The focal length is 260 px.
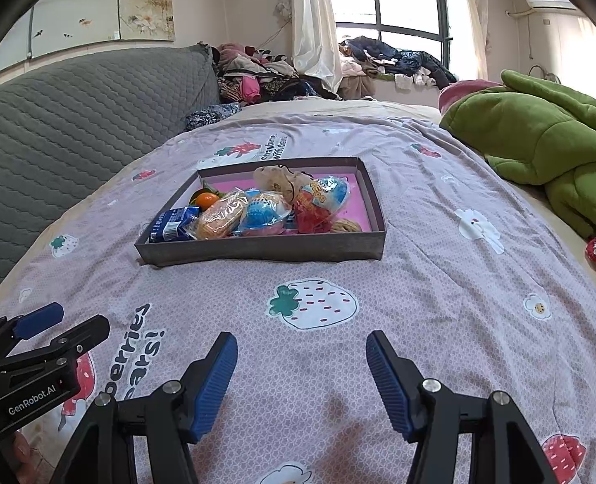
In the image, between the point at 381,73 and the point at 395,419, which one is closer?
the point at 395,419

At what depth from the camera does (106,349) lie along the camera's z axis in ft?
0.60

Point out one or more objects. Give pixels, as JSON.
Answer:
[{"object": "green blanket", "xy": [554, 146]}]

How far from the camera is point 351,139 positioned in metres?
0.59

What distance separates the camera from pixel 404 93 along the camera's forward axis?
2.25 meters

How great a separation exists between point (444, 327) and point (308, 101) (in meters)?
1.55

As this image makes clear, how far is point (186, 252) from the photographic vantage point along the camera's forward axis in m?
0.27

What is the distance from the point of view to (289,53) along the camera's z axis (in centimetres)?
202.6

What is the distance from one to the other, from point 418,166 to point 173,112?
1.20 metres

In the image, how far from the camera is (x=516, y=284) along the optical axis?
19.2 cm

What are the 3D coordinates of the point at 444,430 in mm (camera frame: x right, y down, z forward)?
(41, 51, 47)

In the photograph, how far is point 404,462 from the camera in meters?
0.10

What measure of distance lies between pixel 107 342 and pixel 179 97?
136.6cm

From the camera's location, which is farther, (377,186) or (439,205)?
(377,186)

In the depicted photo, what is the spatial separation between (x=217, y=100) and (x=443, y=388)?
1886 millimetres

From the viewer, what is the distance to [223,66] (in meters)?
1.56

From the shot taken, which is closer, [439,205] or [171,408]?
[171,408]

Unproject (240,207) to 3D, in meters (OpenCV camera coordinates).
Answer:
(-0.073, -0.045, 0.318)
